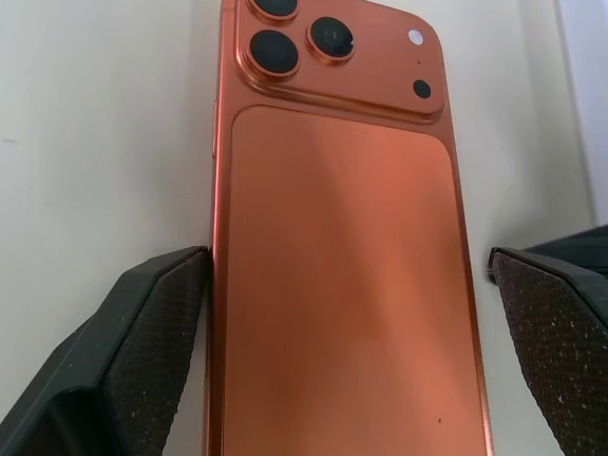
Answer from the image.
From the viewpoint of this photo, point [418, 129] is 11.8 cm away.
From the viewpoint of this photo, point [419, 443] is 9.8 cm away.
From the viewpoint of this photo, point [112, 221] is 9.9 cm away.
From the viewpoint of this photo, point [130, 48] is 11.0 cm away.
